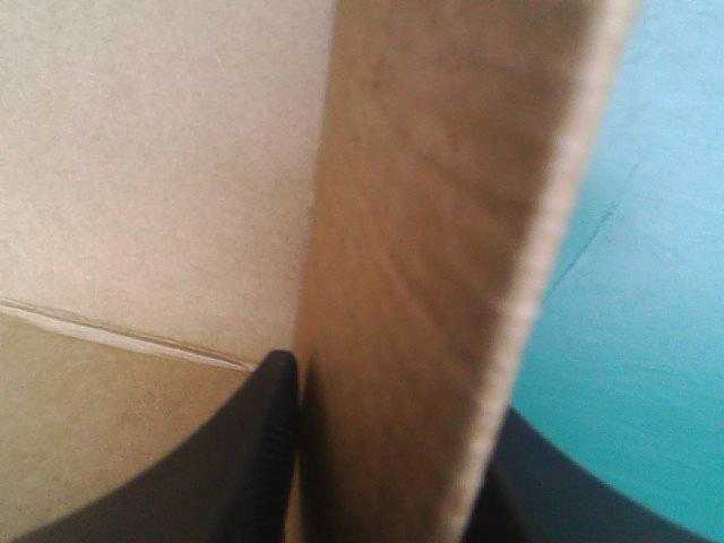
Prompt: Estimate how far from the lens the surface at (x=19, y=358) is. Roughly is fine.
Response: roughly 16cm

Prompt: I want to know how far the surface at (x=542, y=380) is from the camera. Roughly is fine.
Response: roughly 16cm

Prompt: How far back from the lens is the surface at (x=148, y=160)? Roughly is fine.
Response: roughly 15cm

Prompt: What distance separates the surface at (x=698, y=283) from the surface at (x=542, y=380)? Roughly is fine.
Response: roughly 5cm

Prompt: Depth estimate for the surface at (x=698, y=283), please. Roughly is fine.
Response: roughly 14cm

Prompt: does the surface at (x=690, y=401) sit further than 7cm away from the lens
Response: yes

